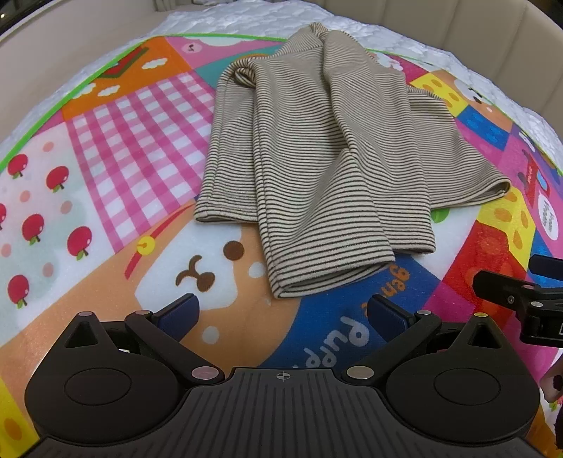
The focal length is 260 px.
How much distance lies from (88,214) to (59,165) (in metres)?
0.080

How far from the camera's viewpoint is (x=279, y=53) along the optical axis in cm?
30.2

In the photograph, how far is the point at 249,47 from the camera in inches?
13.60

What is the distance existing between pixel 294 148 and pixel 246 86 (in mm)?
128

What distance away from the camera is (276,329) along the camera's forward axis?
0.582 ft

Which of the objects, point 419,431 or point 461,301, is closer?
point 419,431

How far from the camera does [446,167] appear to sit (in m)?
0.256

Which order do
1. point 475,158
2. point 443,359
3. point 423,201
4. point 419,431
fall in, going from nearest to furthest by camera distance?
point 419,431
point 443,359
point 423,201
point 475,158

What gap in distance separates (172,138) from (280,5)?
671 millimetres

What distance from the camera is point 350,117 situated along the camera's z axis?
0.776 ft

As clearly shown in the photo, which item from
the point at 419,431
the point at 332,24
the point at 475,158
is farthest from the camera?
the point at 332,24

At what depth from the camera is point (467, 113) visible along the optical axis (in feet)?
1.128

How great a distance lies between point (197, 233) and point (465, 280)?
234mm

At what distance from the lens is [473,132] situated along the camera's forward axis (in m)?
0.317

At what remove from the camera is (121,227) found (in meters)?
0.205

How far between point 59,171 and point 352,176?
294 mm

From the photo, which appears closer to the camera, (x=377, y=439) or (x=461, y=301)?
(x=377, y=439)

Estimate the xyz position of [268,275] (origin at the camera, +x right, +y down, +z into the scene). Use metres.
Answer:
(-0.010, 0.031, 0.196)

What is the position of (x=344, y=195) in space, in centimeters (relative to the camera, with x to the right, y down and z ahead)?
(4.4, -2.8, 18.5)

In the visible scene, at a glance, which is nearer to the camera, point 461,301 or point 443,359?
point 443,359

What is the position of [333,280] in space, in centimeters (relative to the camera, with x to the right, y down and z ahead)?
(3.6, 3.2, 18.3)

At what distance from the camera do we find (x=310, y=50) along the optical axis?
0.303 metres

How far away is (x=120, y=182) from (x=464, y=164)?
1.239 feet
